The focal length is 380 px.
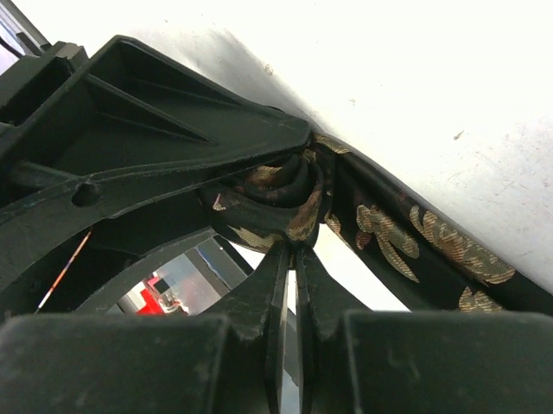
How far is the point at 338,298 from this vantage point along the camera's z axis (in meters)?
0.088

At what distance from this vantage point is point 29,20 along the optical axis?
1.517 feet

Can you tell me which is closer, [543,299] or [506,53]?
[506,53]

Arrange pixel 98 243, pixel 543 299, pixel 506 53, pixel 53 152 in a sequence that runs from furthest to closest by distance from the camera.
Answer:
pixel 98 243 → pixel 53 152 → pixel 543 299 → pixel 506 53

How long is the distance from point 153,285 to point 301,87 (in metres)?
0.858

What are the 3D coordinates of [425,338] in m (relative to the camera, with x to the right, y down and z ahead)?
(0.013, 0.011, 0.031)

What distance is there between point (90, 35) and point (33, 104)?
0.212 meters

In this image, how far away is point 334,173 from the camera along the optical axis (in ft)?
0.481

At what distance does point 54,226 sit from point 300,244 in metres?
0.079

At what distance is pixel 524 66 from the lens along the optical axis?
0.079 m

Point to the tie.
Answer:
[436, 246]

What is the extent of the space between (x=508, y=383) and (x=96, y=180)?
0.369 ft

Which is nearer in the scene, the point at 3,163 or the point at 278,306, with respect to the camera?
the point at 278,306

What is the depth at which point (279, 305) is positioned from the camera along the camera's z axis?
0.086 metres

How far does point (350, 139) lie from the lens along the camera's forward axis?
5.37 inches

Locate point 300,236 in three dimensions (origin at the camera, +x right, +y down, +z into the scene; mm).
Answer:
(9, 11, 140)

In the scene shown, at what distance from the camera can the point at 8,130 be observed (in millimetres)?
113

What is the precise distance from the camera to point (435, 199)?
0.119 m
